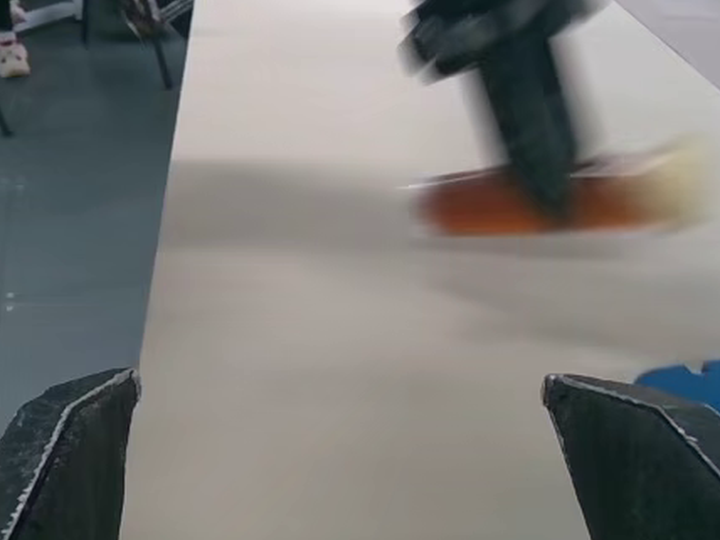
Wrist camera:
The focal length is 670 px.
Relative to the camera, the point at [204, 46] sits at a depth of 19.9 inches.
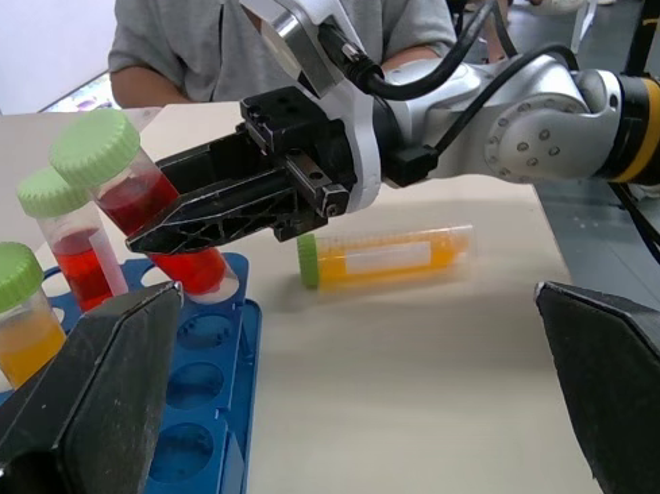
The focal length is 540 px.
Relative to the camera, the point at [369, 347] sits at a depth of 12.1 inches.
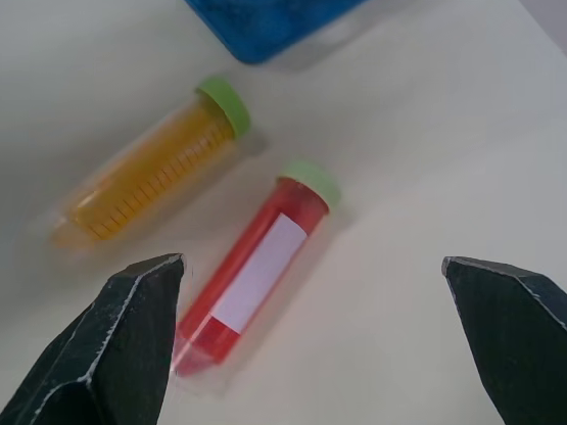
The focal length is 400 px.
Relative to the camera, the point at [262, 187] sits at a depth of 8.9 inches.
